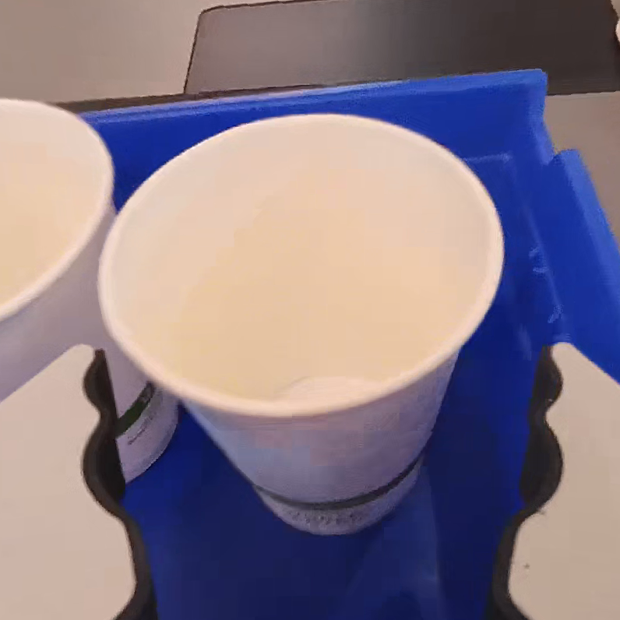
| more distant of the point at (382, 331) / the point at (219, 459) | The point at (219, 459) |
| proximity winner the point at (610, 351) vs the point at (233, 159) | The point at (610, 351) |
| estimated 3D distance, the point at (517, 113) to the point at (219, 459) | 0.155 m |
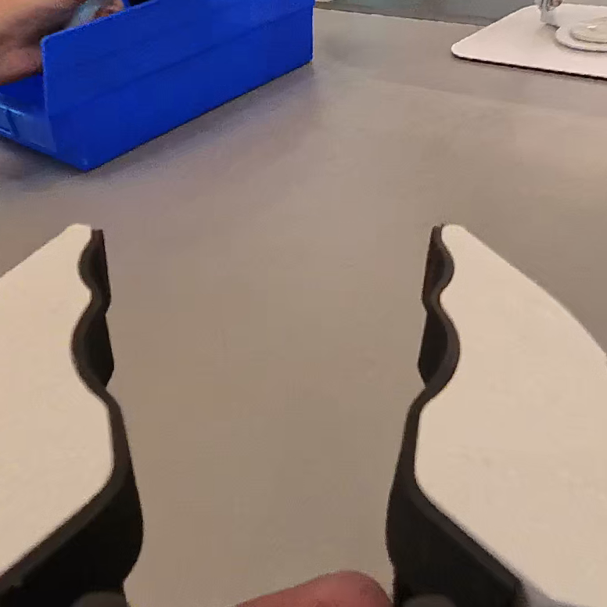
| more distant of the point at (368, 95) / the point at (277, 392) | The point at (368, 95) |
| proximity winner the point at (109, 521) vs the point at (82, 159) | The point at (109, 521) |
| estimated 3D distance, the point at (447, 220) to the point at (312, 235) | 0.075 m |
